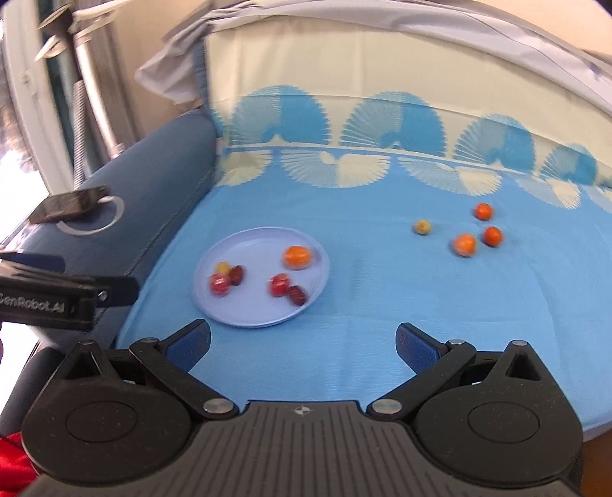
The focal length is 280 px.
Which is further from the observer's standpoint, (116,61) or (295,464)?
(116,61)

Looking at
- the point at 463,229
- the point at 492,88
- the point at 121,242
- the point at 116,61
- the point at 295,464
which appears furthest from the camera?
the point at 116,61

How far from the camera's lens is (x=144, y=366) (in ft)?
0.233

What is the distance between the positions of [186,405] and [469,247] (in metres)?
0.462

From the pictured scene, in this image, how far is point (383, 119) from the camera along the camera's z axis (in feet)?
2.082

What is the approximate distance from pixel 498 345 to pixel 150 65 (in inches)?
38.01

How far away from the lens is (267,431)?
1.95 inches

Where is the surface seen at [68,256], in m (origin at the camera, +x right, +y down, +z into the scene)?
(-0.323, 0.000, 0.294)

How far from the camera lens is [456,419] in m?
0.048

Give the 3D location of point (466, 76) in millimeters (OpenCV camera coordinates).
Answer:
(406, -450, 526)

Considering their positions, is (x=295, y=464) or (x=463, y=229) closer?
(x=295, y=464)

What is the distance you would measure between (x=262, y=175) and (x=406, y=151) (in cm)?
37.2

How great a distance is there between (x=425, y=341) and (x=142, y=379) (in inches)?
4.12

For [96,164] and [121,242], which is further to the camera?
[96,164]

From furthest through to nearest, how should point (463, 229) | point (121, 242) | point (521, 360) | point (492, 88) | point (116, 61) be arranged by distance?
point (116, 61) → point (492, 88) → point (463, 229) → point (121, 242) → point (521, 360)

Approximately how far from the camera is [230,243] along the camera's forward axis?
1.537 ft

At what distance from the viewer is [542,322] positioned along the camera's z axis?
30.2 centimetres

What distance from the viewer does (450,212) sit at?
0.512 meters

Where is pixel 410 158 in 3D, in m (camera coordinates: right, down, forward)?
(0.270, -0.250, 0.664)

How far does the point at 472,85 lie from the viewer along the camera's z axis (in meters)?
0.533

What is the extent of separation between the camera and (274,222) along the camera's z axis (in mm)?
535

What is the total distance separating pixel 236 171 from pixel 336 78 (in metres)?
0.349

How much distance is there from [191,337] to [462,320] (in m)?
0.350
